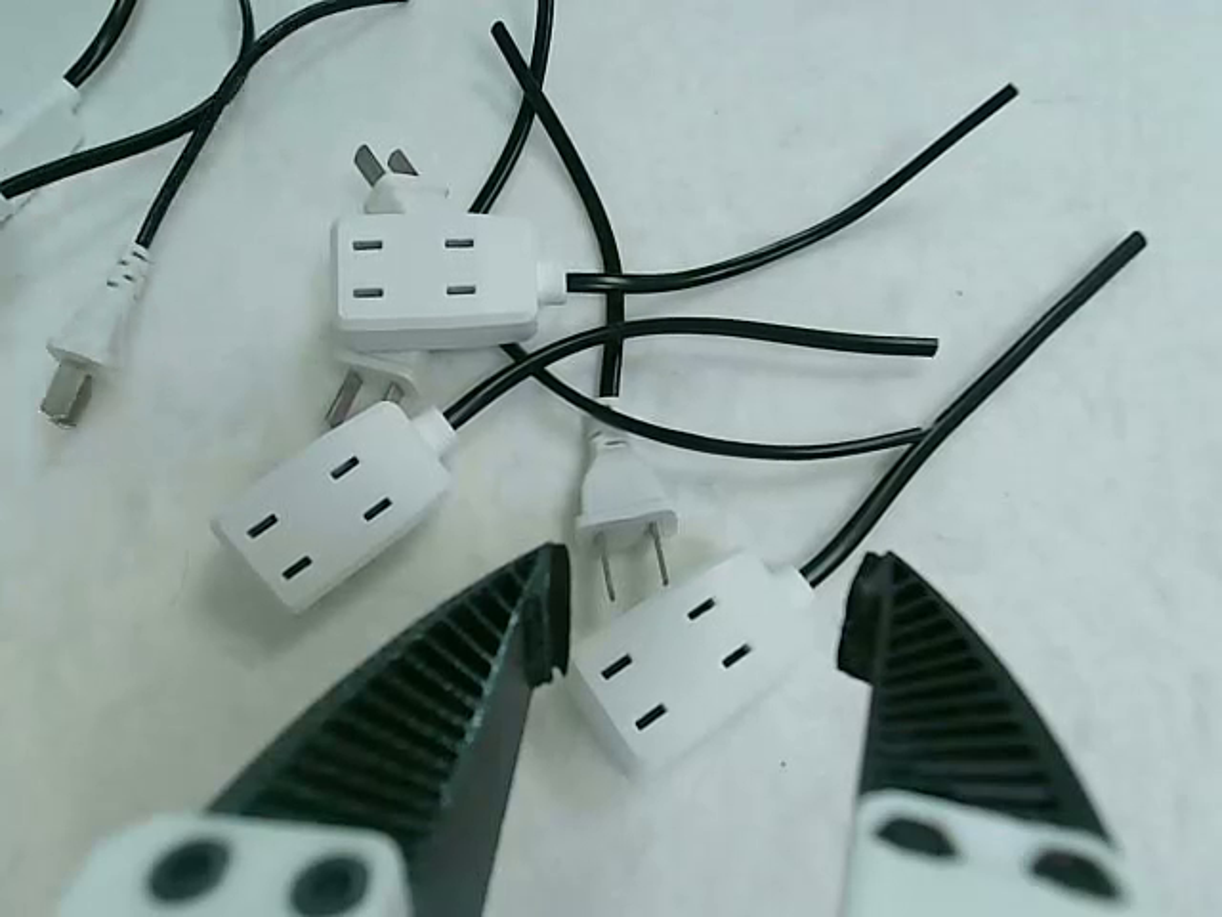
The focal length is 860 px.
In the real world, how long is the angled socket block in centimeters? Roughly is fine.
6cm.
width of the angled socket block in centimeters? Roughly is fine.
3cm.
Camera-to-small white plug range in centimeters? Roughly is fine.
20cm.
